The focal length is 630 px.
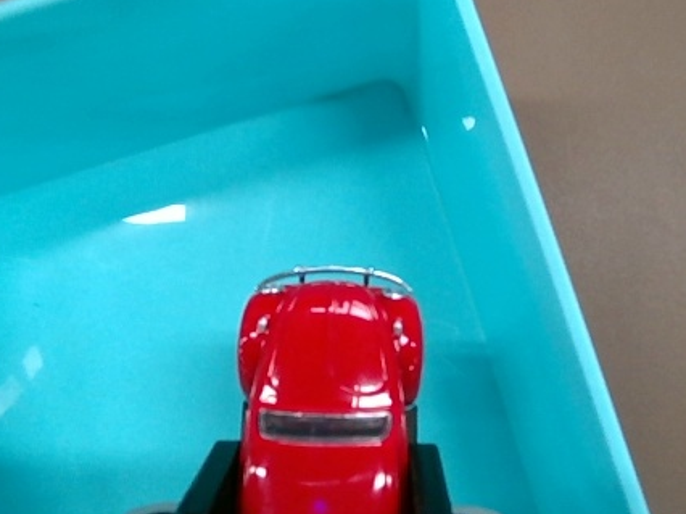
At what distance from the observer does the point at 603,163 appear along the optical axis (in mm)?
255

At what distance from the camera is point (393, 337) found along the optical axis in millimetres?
149

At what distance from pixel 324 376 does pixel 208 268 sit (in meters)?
0.13

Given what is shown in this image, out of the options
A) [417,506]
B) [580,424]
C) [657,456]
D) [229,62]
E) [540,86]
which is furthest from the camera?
[540,86]

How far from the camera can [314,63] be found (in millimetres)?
231

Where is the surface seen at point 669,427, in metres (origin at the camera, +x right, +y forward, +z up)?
(0.129, 0.240, -0.068)

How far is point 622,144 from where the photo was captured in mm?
255

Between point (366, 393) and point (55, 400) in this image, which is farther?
point (55, 400)

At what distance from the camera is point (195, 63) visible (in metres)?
0.21

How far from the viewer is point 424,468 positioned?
0.464 feet

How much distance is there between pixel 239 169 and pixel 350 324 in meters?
0.14

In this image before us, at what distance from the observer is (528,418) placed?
210 millimetres

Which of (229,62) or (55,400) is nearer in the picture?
(229,62)

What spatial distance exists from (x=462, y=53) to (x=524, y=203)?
1.82 inches

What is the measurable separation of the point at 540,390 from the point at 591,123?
0.13m

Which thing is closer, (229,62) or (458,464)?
(229,62)

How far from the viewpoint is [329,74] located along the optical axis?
24.2 cm

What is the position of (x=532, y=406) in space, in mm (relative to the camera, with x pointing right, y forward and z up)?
(63, 203, -49)

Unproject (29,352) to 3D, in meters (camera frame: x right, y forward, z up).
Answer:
(-0.129, 0.262, -0.039)

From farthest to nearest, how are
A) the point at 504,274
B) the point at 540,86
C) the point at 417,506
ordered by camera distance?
the point at 540,86 > the point at 504,274 > the point at 417,506

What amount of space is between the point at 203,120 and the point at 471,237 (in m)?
0.12

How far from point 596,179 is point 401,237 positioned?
85mm

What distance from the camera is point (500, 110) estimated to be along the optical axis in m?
0.15
